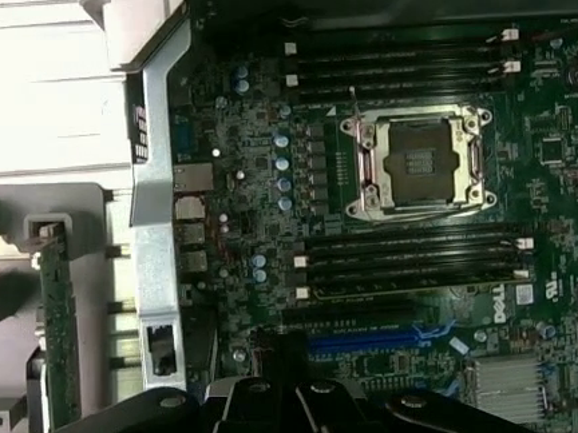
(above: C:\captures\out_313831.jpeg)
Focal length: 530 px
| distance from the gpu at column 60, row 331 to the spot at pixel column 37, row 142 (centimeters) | 13.6 |
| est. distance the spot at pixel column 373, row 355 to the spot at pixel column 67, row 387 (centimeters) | 19.9 |
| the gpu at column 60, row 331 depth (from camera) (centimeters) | 30.5 |
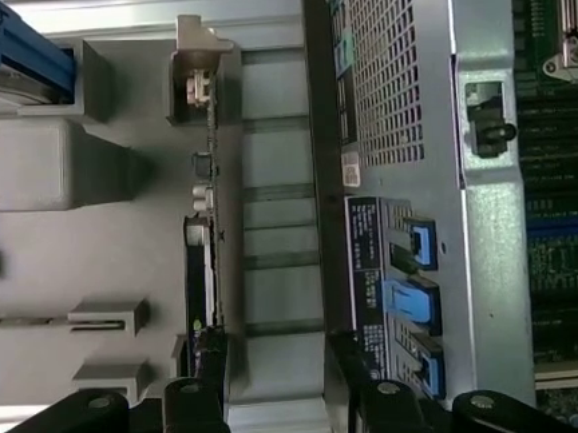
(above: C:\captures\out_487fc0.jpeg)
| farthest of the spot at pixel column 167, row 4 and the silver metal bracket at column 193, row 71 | spot at pixel column 167, row 4 |
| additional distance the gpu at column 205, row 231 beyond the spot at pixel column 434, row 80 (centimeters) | 7.4 |
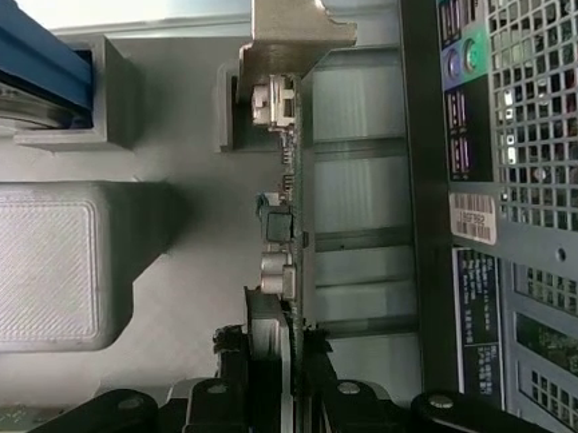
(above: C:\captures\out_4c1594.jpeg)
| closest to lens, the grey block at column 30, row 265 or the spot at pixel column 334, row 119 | grey block at column 30, row 265 |
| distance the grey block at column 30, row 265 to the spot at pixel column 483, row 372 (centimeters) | 20.0 |
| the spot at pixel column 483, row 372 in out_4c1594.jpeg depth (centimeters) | 22.9 |
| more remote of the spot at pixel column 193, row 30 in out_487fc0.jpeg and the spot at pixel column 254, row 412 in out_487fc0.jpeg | spot at pixel column 254, row 412 in out_487fc0.jpeg |
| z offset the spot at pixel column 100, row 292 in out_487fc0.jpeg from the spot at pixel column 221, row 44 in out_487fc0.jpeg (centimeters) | 11.8 |
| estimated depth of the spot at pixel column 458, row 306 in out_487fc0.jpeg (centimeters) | 15.2 |
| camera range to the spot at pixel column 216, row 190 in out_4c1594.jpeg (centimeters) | 22.5 |
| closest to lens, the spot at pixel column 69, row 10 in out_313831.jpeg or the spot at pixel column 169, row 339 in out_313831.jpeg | spot at pixel column 169, row 339 in out_313831.jpeg |
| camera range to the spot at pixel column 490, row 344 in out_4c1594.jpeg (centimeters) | 22.8 |
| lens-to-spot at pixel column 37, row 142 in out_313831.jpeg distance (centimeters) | 35.4 |
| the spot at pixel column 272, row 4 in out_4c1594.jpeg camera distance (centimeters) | 10.6 |
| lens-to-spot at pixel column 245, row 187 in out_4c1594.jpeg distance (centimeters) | 22.6 |
